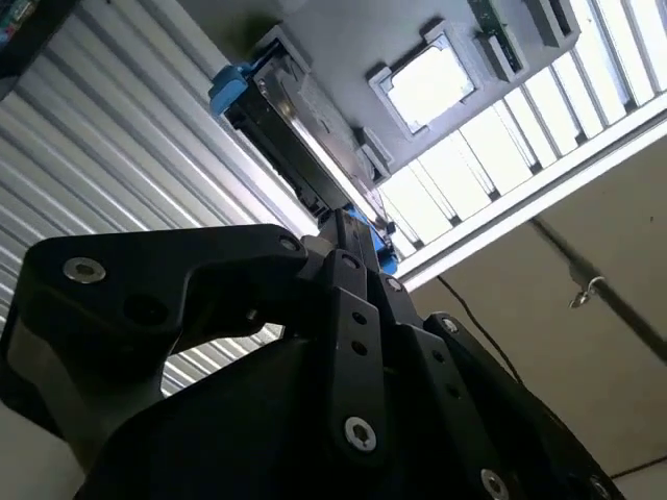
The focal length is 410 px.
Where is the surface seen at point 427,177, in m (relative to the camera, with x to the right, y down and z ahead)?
(0.080, -0.060, 0.347)

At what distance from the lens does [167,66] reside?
0.975ft

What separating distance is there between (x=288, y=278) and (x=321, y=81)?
229 mm

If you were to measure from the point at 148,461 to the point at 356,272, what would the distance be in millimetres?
72

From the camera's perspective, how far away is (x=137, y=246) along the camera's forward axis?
8.3 centimetres

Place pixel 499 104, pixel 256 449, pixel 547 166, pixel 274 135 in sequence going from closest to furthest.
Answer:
1. pixel 256 449
2. pixel 274 135
3. pixel 499 104
4. pixel 547 166

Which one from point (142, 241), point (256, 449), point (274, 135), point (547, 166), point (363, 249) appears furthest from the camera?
point (547, 166)

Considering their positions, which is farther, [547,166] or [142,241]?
[547,166]

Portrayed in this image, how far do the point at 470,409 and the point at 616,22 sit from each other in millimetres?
331

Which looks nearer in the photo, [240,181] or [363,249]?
[363,249]

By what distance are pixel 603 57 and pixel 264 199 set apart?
28.2 centimetres

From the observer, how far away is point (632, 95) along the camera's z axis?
1.029ft

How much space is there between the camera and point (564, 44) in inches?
10.48

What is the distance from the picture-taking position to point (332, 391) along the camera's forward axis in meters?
0.069

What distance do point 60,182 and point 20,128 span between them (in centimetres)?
4.8

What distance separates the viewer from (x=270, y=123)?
0.170 meters

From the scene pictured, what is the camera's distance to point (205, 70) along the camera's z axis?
0.980 ft

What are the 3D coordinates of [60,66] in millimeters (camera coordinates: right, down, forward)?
(-197, -133, 295)

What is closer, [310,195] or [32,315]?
[32,315]

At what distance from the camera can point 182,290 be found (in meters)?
0.078

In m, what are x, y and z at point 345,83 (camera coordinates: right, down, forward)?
(0.009, -0.120, 0.296)

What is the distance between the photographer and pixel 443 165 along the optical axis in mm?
340

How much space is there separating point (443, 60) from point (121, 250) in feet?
0.864
